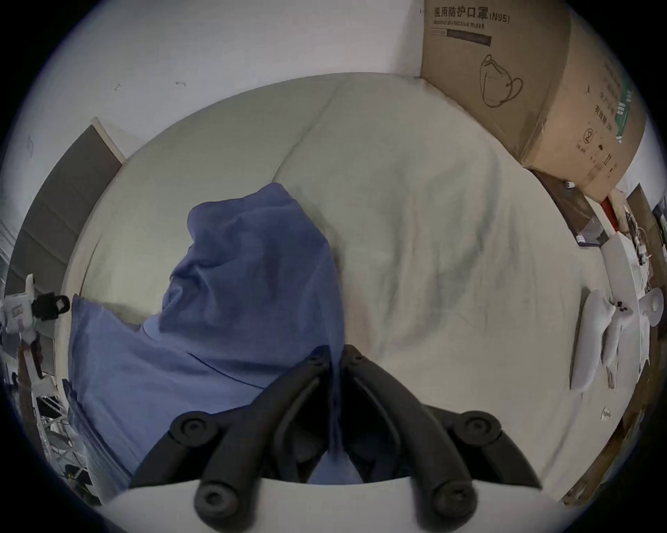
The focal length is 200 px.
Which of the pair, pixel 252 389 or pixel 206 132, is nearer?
pixel 252 389

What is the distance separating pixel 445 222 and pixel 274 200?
161mm

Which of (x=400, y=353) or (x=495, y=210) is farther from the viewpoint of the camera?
(x=495, y=210)

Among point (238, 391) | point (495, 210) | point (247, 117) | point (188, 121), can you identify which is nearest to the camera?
point (238, 391)

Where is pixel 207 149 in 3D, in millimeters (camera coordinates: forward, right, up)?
(278, -235, 220)

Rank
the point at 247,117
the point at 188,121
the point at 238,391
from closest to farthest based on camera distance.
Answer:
1. the point at 238,391
2. the point at 247,117
3. the point at 188,121

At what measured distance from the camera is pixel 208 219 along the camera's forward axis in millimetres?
165

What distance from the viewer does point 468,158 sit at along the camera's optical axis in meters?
0.203

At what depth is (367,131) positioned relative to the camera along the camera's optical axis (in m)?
0.238

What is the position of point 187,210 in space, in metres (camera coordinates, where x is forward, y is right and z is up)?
(0.204, -0.189, 0.073)

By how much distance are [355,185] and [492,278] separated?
156 millimetres

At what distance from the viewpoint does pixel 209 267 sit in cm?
15.3

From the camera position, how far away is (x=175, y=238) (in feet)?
0.612

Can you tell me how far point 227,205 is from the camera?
175mm

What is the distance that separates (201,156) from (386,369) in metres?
0.415

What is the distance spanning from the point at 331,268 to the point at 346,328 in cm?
4.5

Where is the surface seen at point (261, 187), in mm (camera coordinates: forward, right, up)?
(201, -81, 89)

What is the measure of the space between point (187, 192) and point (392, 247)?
286 mm

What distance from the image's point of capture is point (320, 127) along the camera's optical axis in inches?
9.94

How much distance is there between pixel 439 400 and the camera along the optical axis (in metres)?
0.102

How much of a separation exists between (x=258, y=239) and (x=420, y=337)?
0.148 metres

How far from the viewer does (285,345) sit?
0.128 meters
